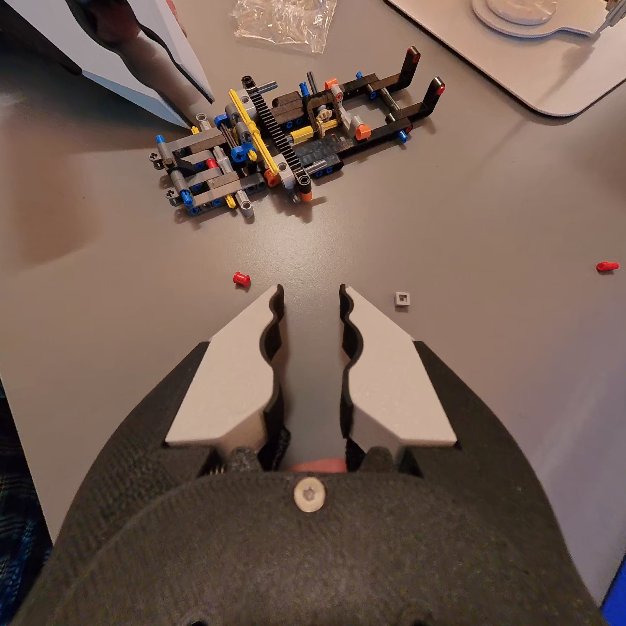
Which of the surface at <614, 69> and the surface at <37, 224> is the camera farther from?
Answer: The surface at <614, 69> lies farther out.
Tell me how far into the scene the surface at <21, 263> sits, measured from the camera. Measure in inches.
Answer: Estimated at 6.5 in.
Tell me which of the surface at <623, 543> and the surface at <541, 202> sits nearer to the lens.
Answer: The surface at <623, 543> sits closer.
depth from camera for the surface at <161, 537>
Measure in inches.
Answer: It's 1.7 in away.
